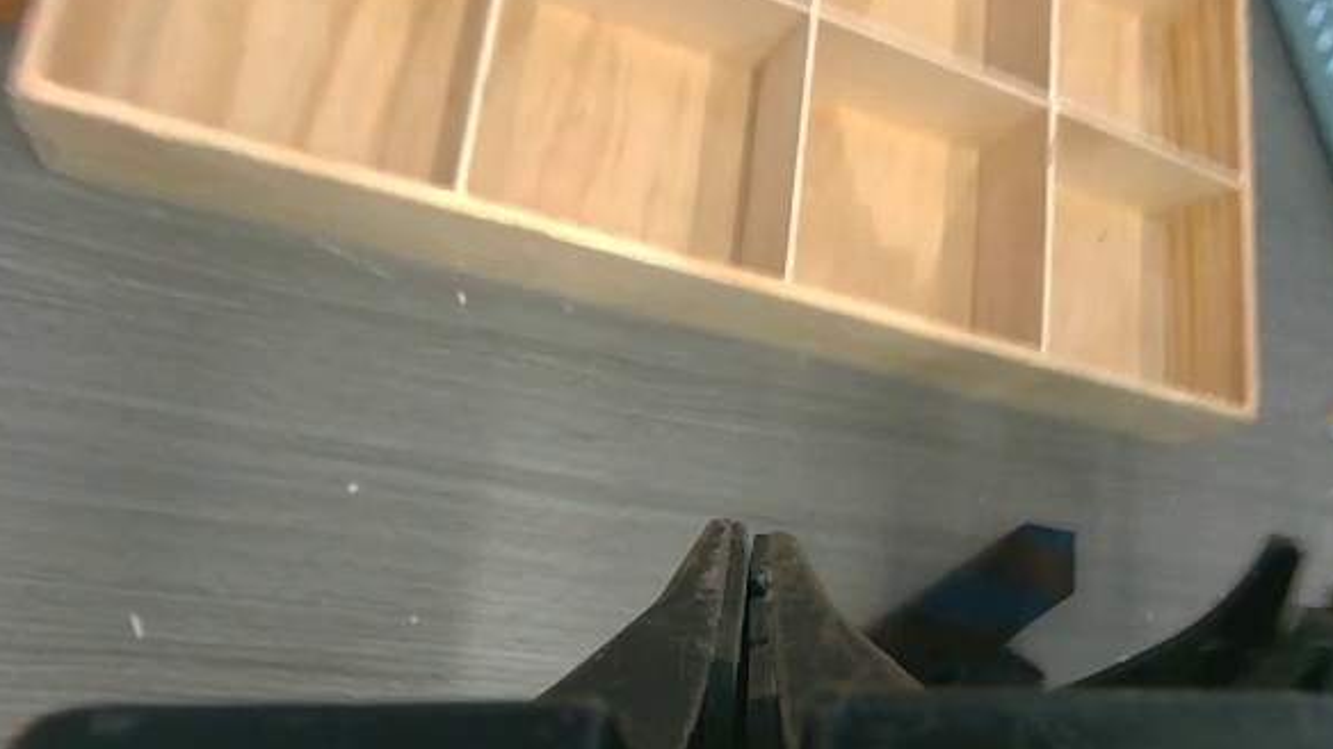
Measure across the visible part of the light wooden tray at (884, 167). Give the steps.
Physical size ≈ 45.8 cm
Edges: (44, 157), (1249, 157)
Size in pixels = 1249 - 44 = 1205 px
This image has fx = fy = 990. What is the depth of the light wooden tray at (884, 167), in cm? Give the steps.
Depth = focal length * physical size / size in pixels = 990 * 45.8 / 1205 = 37.6 cm
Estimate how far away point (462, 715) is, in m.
0.03
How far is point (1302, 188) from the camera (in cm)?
53.0
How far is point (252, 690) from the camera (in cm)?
28.7
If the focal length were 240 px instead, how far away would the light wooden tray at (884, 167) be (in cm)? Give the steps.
Depth = focal length * physical size / size in pixels = 240 * 45.8 / 1205 = 9.1 cm
